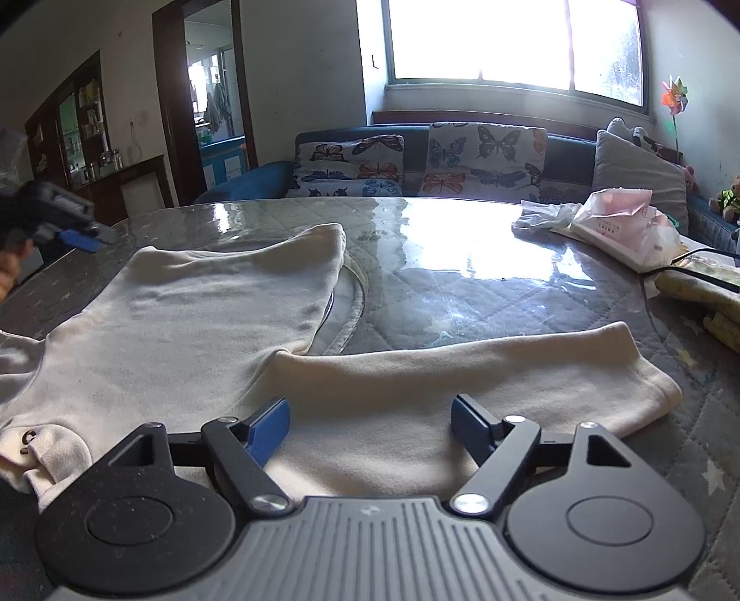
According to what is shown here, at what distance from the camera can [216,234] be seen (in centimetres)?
44.9

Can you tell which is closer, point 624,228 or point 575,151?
point 624,228

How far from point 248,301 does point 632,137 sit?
2.07 metres

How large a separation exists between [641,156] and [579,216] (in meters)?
1.60

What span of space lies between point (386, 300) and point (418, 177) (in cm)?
161.7

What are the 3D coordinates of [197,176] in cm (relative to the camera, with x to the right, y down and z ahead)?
(-144.2, -120.8, 244.8)

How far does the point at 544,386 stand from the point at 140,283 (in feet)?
1.32

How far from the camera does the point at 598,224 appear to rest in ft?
1.04

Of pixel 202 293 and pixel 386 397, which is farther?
pixel 202 293

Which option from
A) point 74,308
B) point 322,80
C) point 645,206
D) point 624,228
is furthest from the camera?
point 322,80

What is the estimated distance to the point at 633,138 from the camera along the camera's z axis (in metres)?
1.26

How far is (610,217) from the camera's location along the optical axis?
301mm

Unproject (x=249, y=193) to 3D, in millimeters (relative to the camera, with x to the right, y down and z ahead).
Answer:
(-568, -602, 1480)

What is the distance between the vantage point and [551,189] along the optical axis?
4.956 ft

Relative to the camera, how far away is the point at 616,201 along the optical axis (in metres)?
0.30

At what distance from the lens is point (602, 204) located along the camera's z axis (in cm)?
32.4

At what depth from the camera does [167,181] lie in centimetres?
230.8

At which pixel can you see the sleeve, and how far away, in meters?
(486, 370), 0.178 meters
